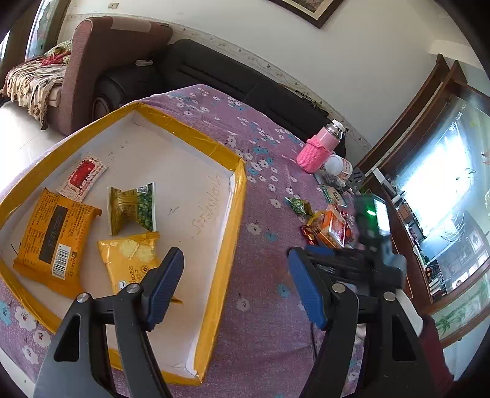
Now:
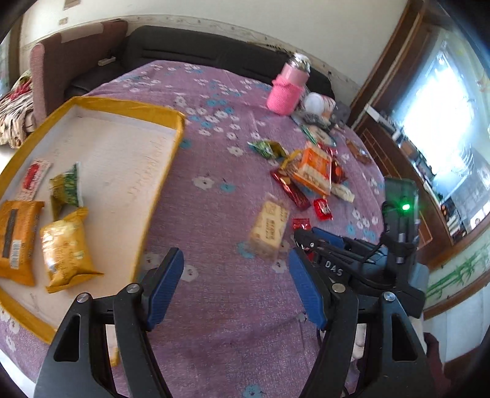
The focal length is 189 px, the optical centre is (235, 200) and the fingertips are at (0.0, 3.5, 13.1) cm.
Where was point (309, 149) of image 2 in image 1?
[330, 212]
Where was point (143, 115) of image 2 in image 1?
[204, 148]
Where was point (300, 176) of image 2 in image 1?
[323, 235]
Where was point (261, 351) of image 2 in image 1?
[287, 368]
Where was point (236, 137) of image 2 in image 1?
[275, 190]
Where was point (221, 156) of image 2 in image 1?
[265, 207]
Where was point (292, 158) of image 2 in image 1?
[316, 217]
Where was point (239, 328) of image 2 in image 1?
[277, 349]
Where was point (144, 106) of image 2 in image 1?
[207, 139]
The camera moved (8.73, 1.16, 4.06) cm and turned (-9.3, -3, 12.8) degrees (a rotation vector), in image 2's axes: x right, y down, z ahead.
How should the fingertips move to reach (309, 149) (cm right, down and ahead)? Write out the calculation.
Match in image 1: (330, 212)
Lens distortion: too large to triangulate
Depth ≈ 31.9 cm
Right of the camera ≈ 13.5 cm
Down from the camera ≈ -9.3 cm
From the fingertips = (right, down, depth) − fingertips = (13.5, -9.3, 31.9) − (0.0, 3.5, 13.1) = (13.5, -12.8, 18.8) cm
Between the fingers? no
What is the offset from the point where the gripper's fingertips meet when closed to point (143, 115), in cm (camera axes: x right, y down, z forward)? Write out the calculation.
Match in image 1: (204, 148)
Lens distortion: too large to triangulate
Depth ≈ 25.3 cm
Right of the camera ≈ -14.6 cm
Down from the camera ≈ -13.6 cm
From the fingertips = (right, down, depth) − fingertips = (-14.6, -13.6, 25.3) − (0.0, 3.5, 13.1) = (-14.6, -17.1, 12.2) cm
Between the fingers? no
